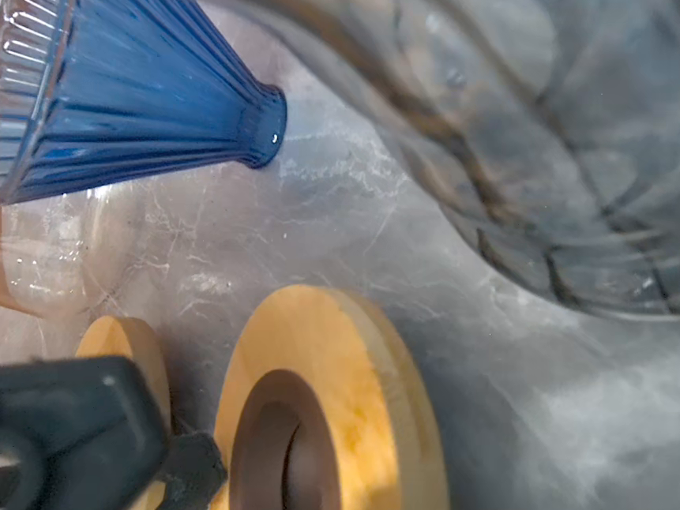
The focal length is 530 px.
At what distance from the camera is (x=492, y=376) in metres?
0.121

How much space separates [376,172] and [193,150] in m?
0.062

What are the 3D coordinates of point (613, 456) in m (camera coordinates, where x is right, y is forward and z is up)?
(0.054, 0.096, -0.037)

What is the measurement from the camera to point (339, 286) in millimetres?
171

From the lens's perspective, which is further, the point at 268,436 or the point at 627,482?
the point at 268,436

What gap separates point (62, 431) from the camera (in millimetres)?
72

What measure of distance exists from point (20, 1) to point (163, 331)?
0.439 feet

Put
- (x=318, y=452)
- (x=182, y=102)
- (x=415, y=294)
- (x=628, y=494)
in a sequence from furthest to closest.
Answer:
(x=182, y=102) > (x=415, y=294) > (x=318, y=452) > (x=628, y=494)

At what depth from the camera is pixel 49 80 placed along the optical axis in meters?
0.139

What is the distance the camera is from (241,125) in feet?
0.653

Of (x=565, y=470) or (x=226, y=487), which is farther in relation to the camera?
(x=226, y=487)

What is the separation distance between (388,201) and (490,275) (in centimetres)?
4.4

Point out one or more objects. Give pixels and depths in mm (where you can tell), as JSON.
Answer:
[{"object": "blue ribbed dripper", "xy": [118, 98], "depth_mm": 156}, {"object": "wooden ring", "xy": [350, 483]}]

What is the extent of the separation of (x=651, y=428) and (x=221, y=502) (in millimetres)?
120

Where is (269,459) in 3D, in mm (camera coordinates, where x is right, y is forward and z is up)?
(-18, 148, -52)

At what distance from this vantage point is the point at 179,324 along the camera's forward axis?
0.846 ft

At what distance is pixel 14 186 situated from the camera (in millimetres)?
157

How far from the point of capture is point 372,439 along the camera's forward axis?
10.3 cm
